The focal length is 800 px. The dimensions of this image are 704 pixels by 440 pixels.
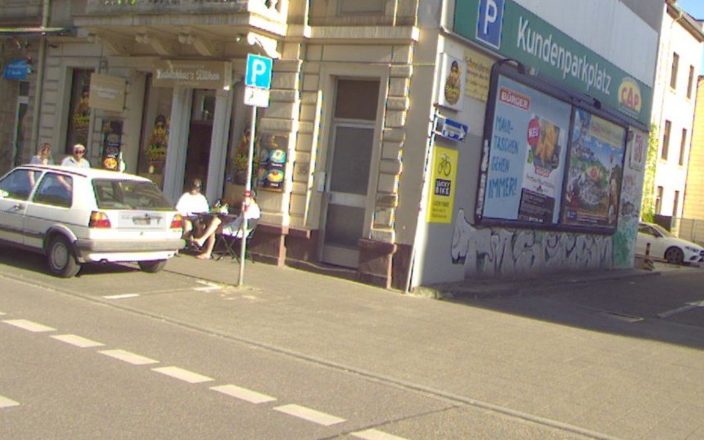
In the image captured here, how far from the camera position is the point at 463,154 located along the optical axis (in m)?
13.9

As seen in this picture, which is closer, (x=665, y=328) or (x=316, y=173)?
(x=665, y=328)

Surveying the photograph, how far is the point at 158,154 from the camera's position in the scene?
1712 centimetres

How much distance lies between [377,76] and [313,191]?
89.0 inches

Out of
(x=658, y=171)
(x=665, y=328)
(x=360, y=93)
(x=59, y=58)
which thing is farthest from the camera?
(x=658, y=171)

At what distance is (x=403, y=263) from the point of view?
13.1 m

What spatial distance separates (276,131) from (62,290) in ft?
17.1

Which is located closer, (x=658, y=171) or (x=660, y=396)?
(x=660, y=396)

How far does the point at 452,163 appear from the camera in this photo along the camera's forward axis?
13549mm

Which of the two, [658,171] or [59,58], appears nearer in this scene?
[59,58]

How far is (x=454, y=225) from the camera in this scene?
45.3 ft

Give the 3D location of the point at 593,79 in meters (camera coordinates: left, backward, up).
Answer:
(-5.63, -18.19, 3.15)

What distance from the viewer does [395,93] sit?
13251 millimetres

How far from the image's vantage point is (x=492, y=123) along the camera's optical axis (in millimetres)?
14356

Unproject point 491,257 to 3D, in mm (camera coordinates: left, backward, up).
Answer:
(-2673, -15046, -684)

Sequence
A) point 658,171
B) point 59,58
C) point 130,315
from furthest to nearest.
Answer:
point 658,171 → point 59,58 → point 130,315

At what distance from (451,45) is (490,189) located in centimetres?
286

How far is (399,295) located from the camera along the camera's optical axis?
41.3 feet

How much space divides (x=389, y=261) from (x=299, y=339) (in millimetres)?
4519

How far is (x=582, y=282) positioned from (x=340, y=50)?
7421 millimetres

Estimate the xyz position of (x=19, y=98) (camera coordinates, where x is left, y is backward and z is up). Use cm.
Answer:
(801, -2071, 286)

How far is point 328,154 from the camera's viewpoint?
14.3 metres

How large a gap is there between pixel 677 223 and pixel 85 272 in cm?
3086
